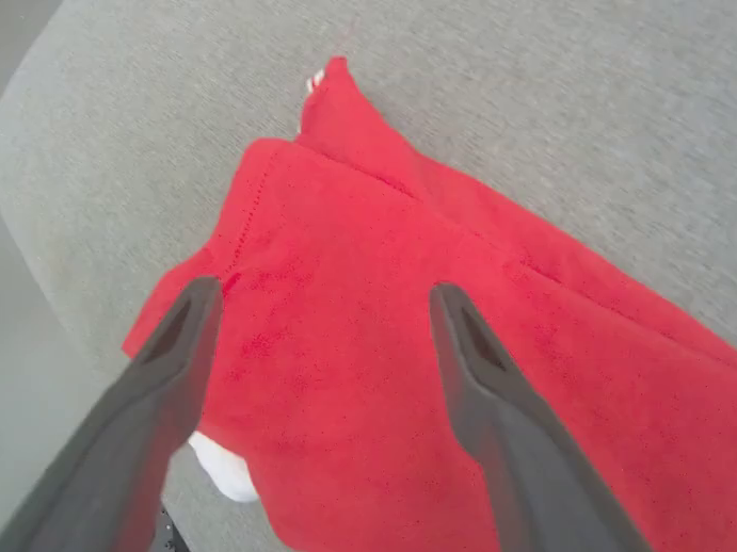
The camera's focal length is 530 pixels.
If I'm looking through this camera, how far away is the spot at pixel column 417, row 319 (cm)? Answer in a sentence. Seen from the camera, the spot at pixel column 417, row 319 lies at a depth of 19.0 cm.
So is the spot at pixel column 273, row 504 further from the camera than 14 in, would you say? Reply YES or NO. NO.
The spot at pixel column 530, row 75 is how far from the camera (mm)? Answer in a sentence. Seen from the camera, the spot at pixel column 530, row 75 lies at a depth of 215 mm.
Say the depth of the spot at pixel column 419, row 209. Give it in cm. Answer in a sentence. The depth of the spot at pixel column 419, row 209 is 19.5 cm.
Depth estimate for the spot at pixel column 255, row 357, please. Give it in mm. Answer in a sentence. The camera sees the spot at pixel column 255, row 357 at a depth of 201 mm.
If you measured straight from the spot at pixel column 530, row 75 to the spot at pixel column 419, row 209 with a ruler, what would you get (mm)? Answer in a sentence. The real-world distance between the spot at pixel column 530, row 75 and the spot at pixel column 419, row 209 is approximately 76 mm.
